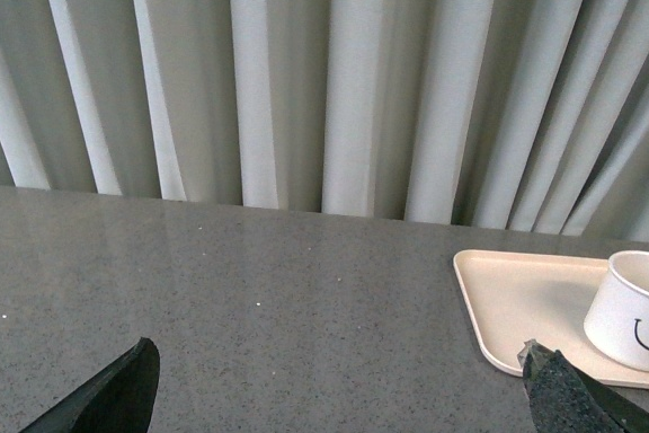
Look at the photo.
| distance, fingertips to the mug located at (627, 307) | 41 centimeters |
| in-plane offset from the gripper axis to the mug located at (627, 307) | 29 centimeters right, then 16 centimeters down |
